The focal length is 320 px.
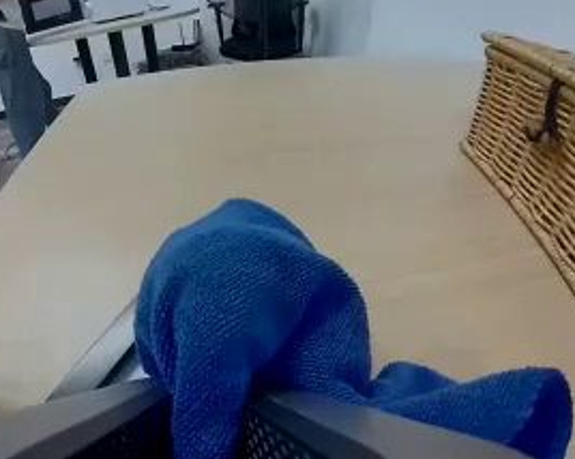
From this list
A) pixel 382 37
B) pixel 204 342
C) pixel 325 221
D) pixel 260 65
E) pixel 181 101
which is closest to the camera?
pixel 204 342

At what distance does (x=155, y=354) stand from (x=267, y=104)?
306 mm

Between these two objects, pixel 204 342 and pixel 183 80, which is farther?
pixel 183 80

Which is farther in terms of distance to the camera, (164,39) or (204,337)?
(164,39)

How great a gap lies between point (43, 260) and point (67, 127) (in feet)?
0.717

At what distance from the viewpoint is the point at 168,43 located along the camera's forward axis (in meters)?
2.126

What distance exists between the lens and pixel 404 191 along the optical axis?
227mm

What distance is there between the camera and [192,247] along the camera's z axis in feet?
0.320

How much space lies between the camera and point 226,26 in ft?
6.777

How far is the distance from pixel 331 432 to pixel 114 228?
17.0cm

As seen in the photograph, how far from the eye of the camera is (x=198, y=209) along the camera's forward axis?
0.201 meters

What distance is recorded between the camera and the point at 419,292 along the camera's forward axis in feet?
0.534

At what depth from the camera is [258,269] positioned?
0.099m

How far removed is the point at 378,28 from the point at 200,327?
1.658m

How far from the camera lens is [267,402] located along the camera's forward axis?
86 millimetres

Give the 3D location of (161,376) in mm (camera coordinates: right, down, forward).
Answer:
(-38, 47, 92)

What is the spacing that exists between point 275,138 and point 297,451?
0.248 m

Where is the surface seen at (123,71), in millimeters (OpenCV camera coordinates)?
(-797, -808, 1388)

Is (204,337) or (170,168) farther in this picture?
(170,168)

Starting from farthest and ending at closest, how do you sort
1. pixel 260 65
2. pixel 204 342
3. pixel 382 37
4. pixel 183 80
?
pixel 382 37
pixel 260 65
pixel 183 80
pixel 204 342

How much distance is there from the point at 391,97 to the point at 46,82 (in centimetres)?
173.3

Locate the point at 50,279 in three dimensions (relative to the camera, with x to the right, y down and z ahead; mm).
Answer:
(-130, 29, 148)

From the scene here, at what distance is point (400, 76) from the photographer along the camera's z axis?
443 millimetres
